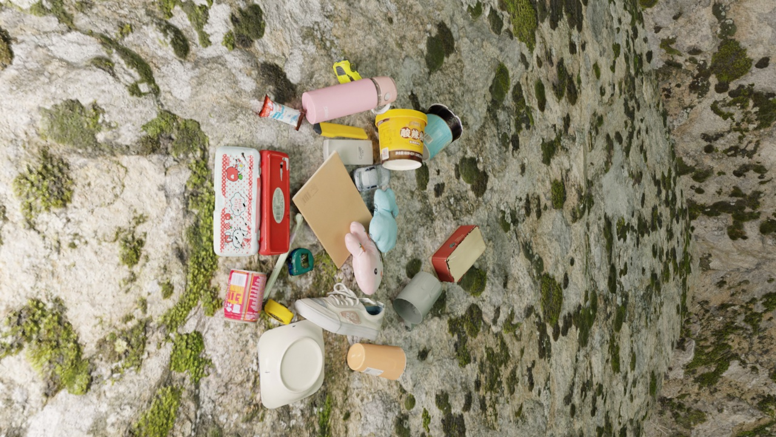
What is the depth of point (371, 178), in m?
1.25
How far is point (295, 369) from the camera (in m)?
1.11
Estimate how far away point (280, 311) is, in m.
1.06
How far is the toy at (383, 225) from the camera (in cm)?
127.3
